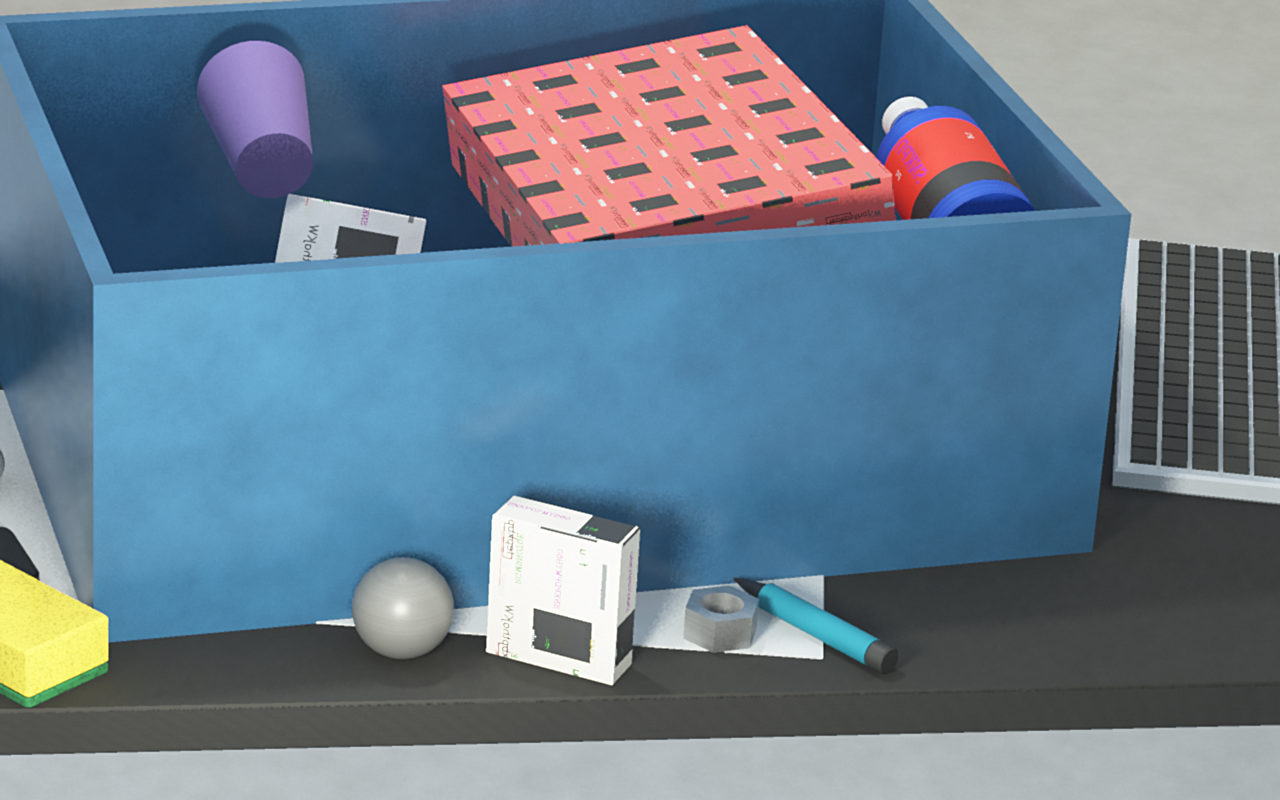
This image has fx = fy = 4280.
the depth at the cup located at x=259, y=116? Depth: 2.59 m.
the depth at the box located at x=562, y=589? Depth: 2.36 m.
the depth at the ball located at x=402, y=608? Depth: 2.36 m.
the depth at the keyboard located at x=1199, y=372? Depth: 2.75 m.
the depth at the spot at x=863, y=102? Depth: 2.82 m.
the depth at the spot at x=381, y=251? Depth: 2.61 m.
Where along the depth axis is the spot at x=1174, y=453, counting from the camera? About 2.64 m from the camera.
